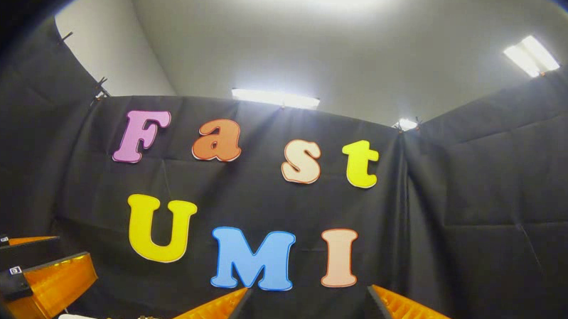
What's the depth of the spot at (161, 123) in this frame?
Options: 62 in | 39 in | 96 in | 151 in

39 in

Guess how far the spot at (142, 177) is from the lens.
Options: 10 in | 5 in | 19 in | 35 in

35 in

Find the distance between the spot at (178, 278) and the camera.
Options: 44 in | 31 in

31 in

What's the range from the camera to the spot at (329, 209)?
Options: 152 in | 78 in | 40 in | 21 in

40 in

Is the spot at (233, 100) nearer the camera than the spot at (348, 288) is?
Options: Yes | No

No

